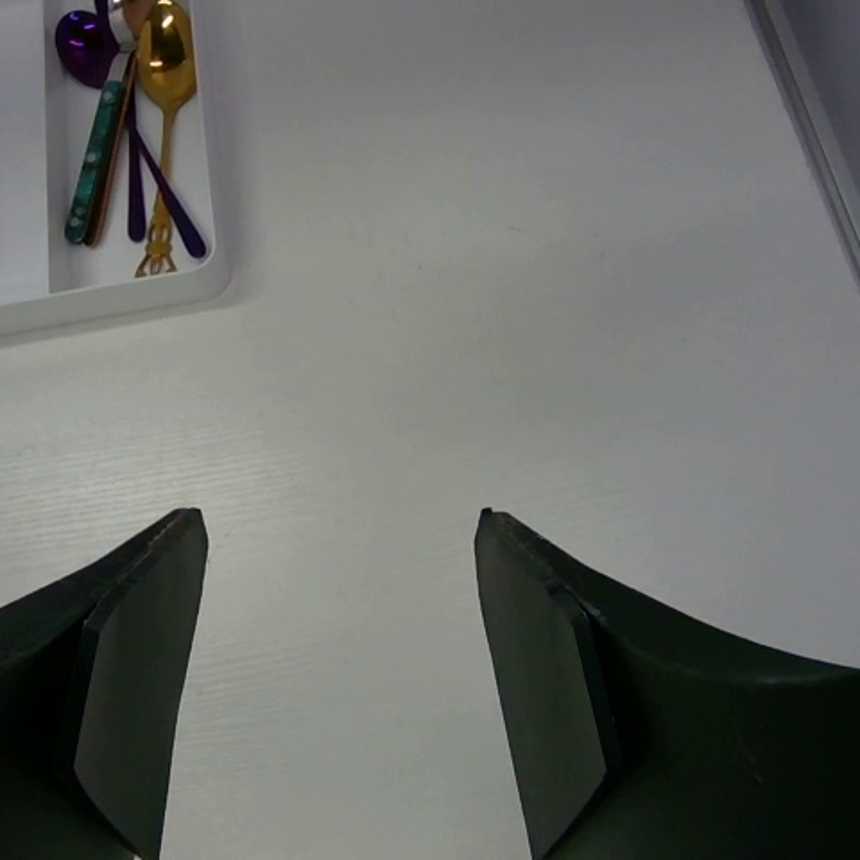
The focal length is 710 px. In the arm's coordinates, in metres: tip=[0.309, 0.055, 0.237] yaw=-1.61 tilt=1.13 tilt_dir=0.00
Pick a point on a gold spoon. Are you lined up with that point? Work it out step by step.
Gold spoon: at (167, 54)
Going straight down, the gripper lands at: (385, 587)
Offset right in the image ≈ -0.133 m
Offset up in the image ≈ 0.336 m
Image right, in the arm's axes = (cos(yaw), sin(yaw)) = (cos(-1.61), sin(-1.61)) = (-0.039, -0.999)
Image up, in the arm's axes = (-sin(yaw), cos(yaw)) = (0.999, -0.039)
Move = offset right × image right + offset up × image up = -0.133 × (-0.039, -0.999) + 0.336 × (0.999, -0.039) = (0.341, 0.120) m
New position = tip + move = (0.309, 0.055) + (0.341, 0.120) = (0.650, 0.175) m
Distance to move = √(0.341² + 0.120²) = 0.361 m
Lined up (within 0.02 m)? 0.361 ≥ 0.02, so no
